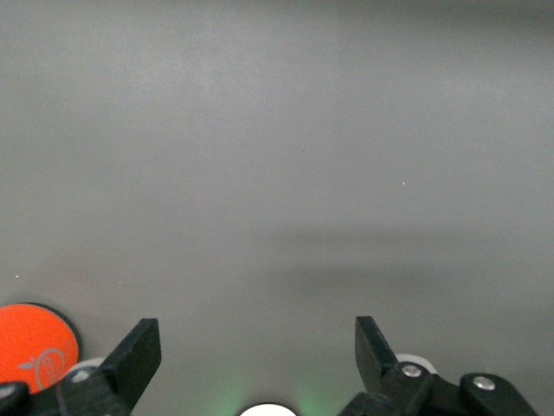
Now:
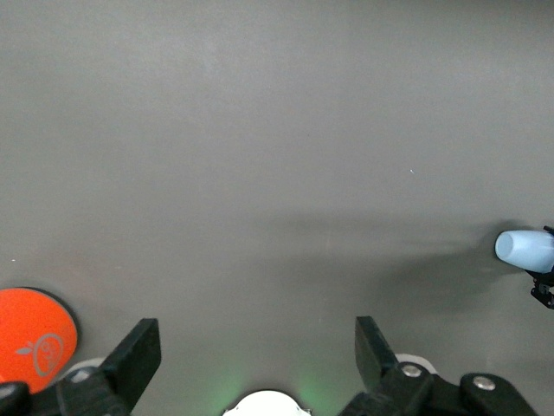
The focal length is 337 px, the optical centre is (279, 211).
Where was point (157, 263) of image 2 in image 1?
[157, 277]
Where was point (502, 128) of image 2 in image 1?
[490, 140]
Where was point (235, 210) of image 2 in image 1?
[233, 224]
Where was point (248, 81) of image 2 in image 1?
[244, 100]
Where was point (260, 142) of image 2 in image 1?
[257, 158]
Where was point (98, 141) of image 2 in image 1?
[100, 160]
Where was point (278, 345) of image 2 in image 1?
[277, 357]
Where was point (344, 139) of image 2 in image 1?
[338, 153]
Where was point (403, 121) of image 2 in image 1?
[394, 136]
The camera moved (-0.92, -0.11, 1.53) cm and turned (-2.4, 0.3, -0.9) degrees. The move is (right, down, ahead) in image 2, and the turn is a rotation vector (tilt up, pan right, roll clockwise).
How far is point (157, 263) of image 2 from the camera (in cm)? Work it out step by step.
In image 1: (157, 277)
Lens distortion: small
Without the rotation = (157, 277) rotated by (2.4, -0.3, 0.9) degrees = (155, 261)
Parallax in x = 155 - 157 = -2 px, too small to triangulate
Estimated depth ≈ 60.8 cm
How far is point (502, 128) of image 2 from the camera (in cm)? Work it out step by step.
In image 1: (490, 140)
Lens distortion: small
Without the rotation = (490, 140) rotated by (2.4, -0.3, 0.9) degrees = (491, 129)
Parallax in x = 491 - 502 = -11 px
Pixels from centre = 491 - 279 = 212 px
Depth = (focal length * move right - pixels from centre * move ahead) / parallax = (337 * (-0.92) - 212 * 1.53) / (-11) = (-310.04 - 324.36) / (-11) = -634.4 / (-11) = 57.7 cm
